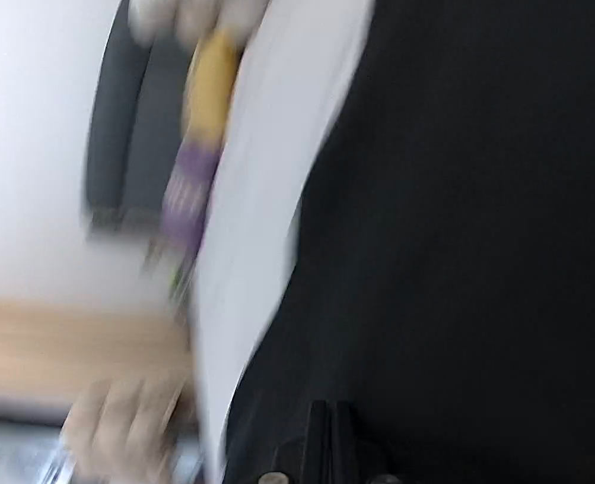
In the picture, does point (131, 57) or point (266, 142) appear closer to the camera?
point (266, 142)

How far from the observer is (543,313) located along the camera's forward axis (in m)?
0.080

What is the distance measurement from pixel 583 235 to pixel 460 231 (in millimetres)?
43

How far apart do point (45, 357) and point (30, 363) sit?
11.2cm

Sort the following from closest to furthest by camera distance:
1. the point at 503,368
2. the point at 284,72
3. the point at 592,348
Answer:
the point at 592,348 < the point at 503,368 < the point at 284,72

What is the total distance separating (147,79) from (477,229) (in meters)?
2.128

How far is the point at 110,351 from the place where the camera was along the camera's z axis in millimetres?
1930

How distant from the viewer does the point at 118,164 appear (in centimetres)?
192.7

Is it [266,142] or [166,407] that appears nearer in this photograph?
[266,142]

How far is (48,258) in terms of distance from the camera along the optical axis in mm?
2012

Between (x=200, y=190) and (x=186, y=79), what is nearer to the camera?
(x=200, y=190)

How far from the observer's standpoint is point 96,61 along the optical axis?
1.730 meters

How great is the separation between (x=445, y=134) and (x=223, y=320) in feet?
1.623

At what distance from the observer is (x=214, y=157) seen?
118.9 cm

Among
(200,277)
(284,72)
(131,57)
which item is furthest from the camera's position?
(131,57)

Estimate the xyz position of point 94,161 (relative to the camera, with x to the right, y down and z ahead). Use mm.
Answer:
(-1186, -520, 1886)

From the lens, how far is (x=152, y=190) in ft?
6.594

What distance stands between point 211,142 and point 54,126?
137.5cm

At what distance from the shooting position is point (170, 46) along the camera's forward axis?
1756mm

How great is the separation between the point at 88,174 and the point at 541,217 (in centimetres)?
227.6

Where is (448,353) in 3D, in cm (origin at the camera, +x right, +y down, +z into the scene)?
(4.8, 3.4, 10.5)

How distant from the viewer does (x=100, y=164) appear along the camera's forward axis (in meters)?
1.901

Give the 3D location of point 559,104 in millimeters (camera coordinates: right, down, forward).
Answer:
(75, -45, 82)
